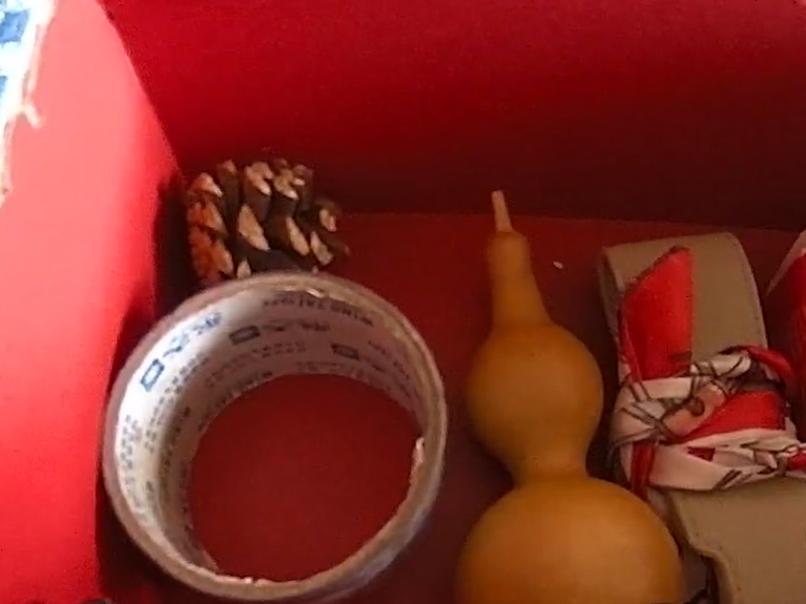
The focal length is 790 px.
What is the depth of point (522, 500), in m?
0.189
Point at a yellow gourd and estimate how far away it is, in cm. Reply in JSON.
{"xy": [546, 478], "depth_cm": 19.6}
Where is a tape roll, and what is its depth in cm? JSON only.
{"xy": [274, 444], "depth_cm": 24.4}
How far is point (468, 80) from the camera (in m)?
0.197
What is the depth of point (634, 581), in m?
0.176
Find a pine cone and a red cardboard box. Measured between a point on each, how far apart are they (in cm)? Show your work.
Pine cone: pixel (263, 225), depth ≈ 21.7 cm
Red cardboard box: pixel (26, 308), depth ≈ 14.3 cm
Offset in the image plane ≈ 4.9 cm
Depth offset = 21.7 - 14.3 = 7.4 cm
Distance = sqrt(offset in the image plane^2 + depth offset^2) = sqrt(4.9^2 + 7.4^2) = 8.9 cm
